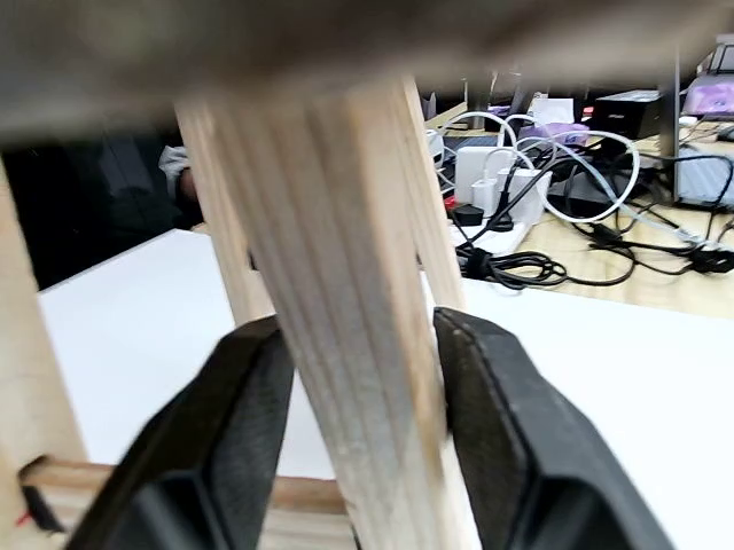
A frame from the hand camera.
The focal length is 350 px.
Pixel x=224, y=368 appears at a camera distance of 71 millimeters.
The straight-line distance between pixel x=533, y=305 and pixel x=196, y=80 is 351 millimeters.
The distance from the camera to pixel x=533, y=305 minus the distance to pixel x=422, y=492 comes out to 260 millimeters.
